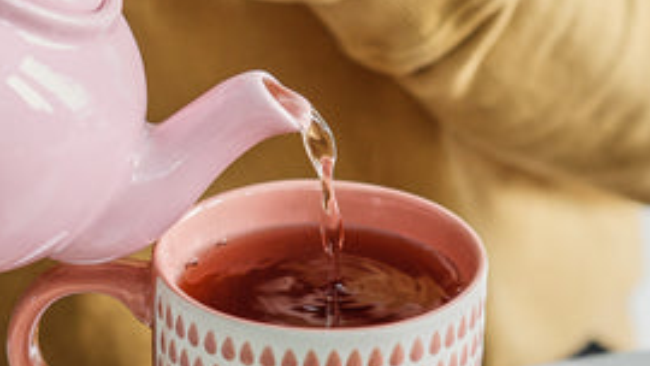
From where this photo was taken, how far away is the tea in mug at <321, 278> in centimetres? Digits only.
73.6
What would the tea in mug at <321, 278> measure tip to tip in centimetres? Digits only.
8.4
